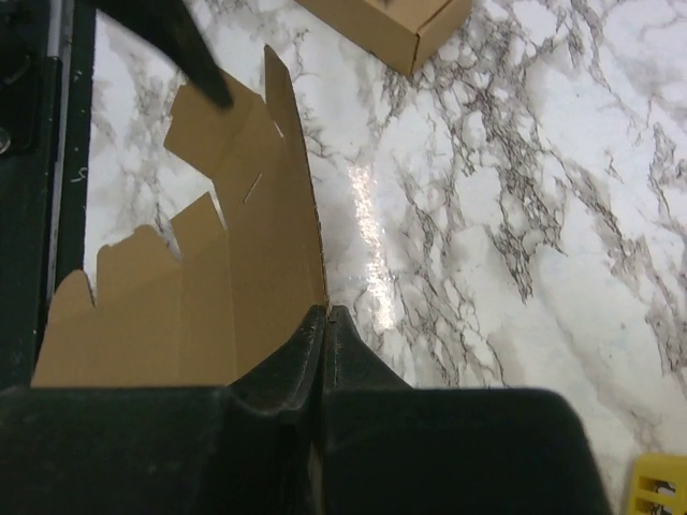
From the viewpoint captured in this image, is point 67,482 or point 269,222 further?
point 269,222

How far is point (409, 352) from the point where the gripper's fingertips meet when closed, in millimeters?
210

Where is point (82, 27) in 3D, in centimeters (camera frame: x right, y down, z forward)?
(-27.9, -24.5, 44.0)

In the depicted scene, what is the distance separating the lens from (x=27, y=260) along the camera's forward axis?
36.9 cm

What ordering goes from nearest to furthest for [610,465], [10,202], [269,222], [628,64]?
1. [269,222]
2. [610,465]
3. [10,202]
4. [628,64]

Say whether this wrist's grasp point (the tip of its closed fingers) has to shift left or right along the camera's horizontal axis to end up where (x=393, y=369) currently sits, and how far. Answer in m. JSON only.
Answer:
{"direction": "right", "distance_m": 0.044}

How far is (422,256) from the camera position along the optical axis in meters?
0.364

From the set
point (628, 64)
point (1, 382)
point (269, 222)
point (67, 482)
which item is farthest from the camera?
point (628, 64)

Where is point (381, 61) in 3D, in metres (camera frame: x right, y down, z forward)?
(0.035, -0.197, 0.417)

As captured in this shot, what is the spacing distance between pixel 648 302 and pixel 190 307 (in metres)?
0.377

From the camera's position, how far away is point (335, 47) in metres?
0.423

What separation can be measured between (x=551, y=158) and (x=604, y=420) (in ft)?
0.746

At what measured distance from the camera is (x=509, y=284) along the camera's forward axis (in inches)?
14.01

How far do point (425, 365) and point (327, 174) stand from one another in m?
0.188

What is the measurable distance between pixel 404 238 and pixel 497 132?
139 mm

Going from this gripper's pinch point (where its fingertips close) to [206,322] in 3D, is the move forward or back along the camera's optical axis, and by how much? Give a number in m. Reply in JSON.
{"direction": "forward", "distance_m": 0.174}

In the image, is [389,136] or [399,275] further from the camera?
[389,136]

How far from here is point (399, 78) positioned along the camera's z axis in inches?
16.22

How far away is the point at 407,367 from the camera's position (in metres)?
0.340

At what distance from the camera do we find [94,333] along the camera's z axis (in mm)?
340

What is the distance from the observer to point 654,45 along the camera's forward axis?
1.365 ft

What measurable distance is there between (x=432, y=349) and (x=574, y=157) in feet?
0.732

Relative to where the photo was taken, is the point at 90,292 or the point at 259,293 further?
the point at 90,292

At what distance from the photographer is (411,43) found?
1.222 feet

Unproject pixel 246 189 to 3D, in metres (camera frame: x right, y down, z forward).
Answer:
(-0.077, -0.054, 0.325)

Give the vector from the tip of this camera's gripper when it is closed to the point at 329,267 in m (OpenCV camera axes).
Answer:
(-0.009, -0.013, 0.215)

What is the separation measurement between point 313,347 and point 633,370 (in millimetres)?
340
